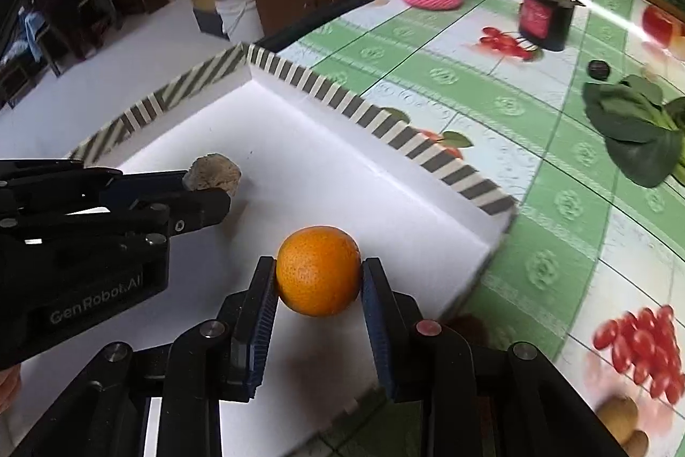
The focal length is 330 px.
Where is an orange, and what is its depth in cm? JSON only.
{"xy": [318, 266], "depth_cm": 10.4}
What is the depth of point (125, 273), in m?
0.078
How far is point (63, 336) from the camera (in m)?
0.058
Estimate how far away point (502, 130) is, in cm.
19.6
